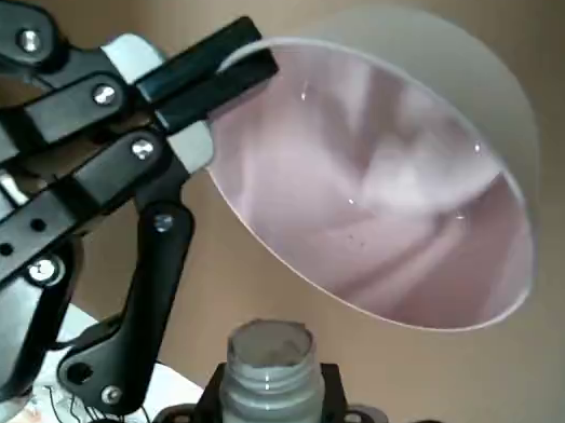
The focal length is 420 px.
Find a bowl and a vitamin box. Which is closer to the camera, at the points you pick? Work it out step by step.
Bowl: at (387, 200), depth ≈ 20.5 cm
Vitamin box: at (266, 385), depth ≈ 11.6 cm
Depths: 11.6 < 20.5
Closer: vitamin box
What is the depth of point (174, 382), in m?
0.733
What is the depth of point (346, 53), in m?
0.096
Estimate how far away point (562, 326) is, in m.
0.346
